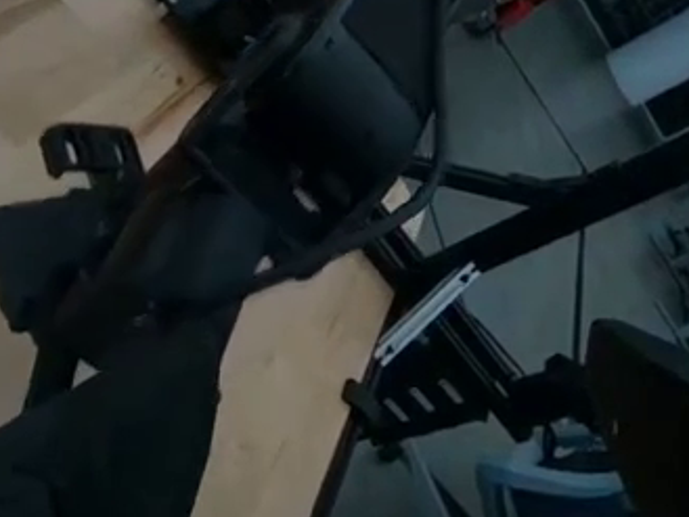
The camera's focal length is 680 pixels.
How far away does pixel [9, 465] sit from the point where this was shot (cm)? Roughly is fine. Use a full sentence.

Relative to the camera, pixel [9, 465] sits at a depth of 6 cm.

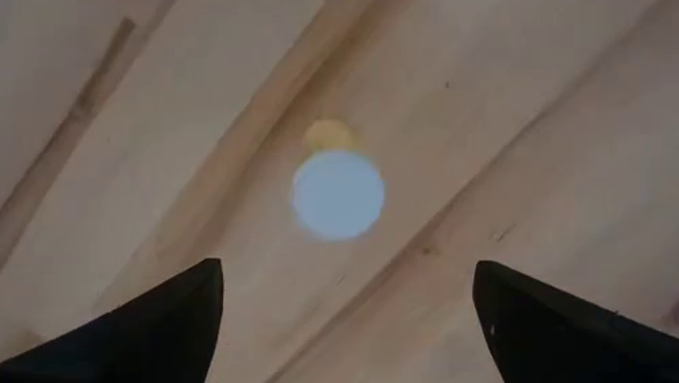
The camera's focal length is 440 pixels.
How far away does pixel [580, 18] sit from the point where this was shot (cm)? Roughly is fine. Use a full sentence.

Relative to the camera, pixel [580, 18] sits at a depth of 17 cm.

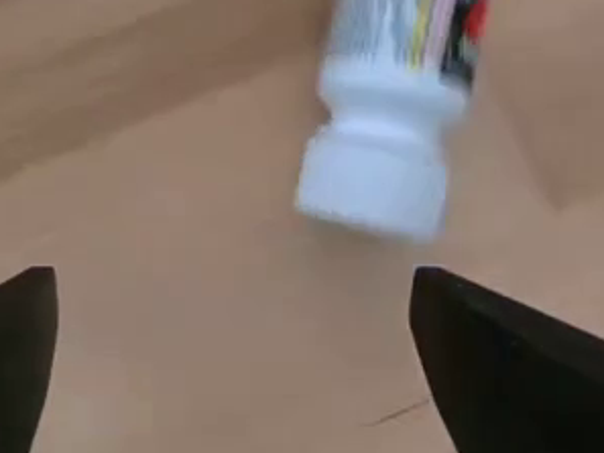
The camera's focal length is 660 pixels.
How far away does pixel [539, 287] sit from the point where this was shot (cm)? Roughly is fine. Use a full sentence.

Relative to the camera, pixel [539, 287] sits at a depth of 19 cm.

